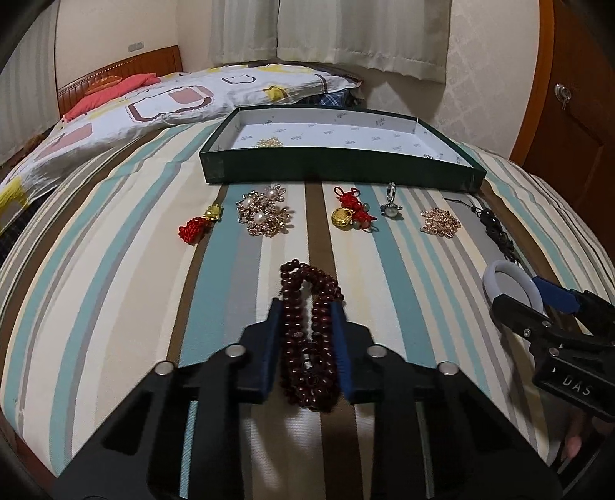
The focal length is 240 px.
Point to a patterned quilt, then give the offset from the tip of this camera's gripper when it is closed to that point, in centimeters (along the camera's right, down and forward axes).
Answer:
[154, 104], offset (-44.3, -45.1, 35.4)

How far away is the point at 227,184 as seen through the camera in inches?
8.79

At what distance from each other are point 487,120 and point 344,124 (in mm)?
719

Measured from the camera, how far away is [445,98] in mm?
680

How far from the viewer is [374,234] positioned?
182 mm

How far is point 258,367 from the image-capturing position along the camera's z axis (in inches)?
2.83

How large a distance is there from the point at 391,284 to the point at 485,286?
0.271ft

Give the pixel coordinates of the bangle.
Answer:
(490,277)

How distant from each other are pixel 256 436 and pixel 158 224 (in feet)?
0.592

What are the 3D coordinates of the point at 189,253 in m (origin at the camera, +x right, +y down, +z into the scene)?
(-0.086, 0.004, 0.158)

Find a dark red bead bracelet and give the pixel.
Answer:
(311, 335)

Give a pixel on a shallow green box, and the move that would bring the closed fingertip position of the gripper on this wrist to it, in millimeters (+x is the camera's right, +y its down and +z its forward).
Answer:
(338, 169), offset (31, -112, 93)

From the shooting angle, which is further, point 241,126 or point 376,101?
point 376,101

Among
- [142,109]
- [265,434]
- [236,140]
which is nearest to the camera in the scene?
[265,434]

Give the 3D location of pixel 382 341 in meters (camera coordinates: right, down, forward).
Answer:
(0.042, 0.052, 0.120)

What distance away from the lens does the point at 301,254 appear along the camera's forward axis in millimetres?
163

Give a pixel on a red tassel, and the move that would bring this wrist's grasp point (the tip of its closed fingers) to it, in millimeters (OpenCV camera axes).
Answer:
[196, 227], offset (-84, -50, 36)

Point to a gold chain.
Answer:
[440, 223]

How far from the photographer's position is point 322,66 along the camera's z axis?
922mm

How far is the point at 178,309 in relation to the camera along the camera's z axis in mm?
126

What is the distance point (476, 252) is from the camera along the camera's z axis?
0.174m

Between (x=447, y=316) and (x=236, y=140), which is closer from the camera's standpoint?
(x=447, y=316)

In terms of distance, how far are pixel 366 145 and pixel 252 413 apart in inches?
13.37
